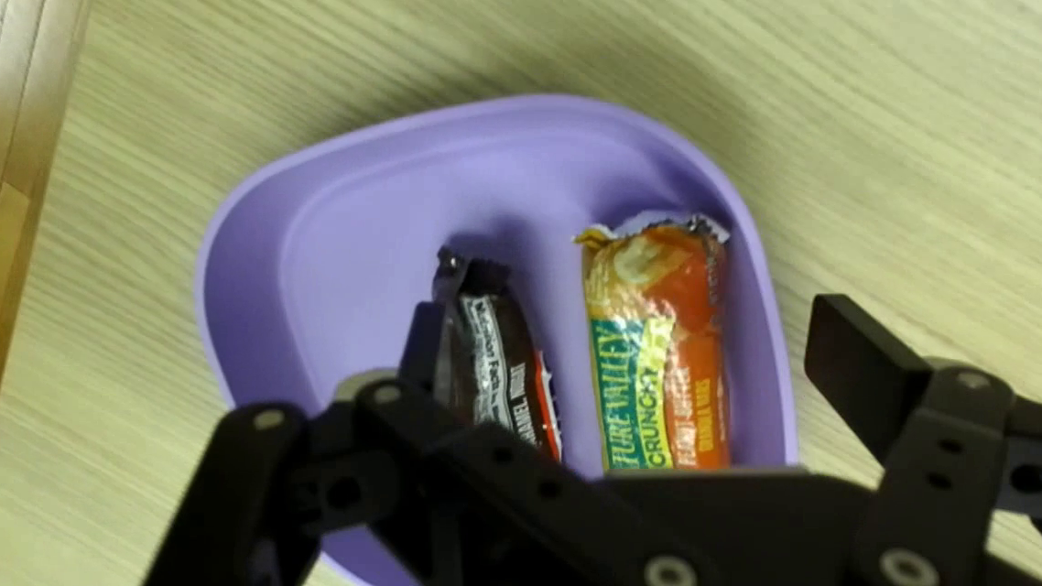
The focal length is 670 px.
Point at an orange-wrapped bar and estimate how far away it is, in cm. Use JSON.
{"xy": [656, 357], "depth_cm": 19.4}
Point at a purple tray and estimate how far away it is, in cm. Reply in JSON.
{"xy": [352, 239], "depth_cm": 23.5}
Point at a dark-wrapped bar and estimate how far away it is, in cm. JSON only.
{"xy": [497, 357], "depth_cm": 20.5}
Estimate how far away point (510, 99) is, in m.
0.175
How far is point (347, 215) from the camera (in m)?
0.231
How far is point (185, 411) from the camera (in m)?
0.284
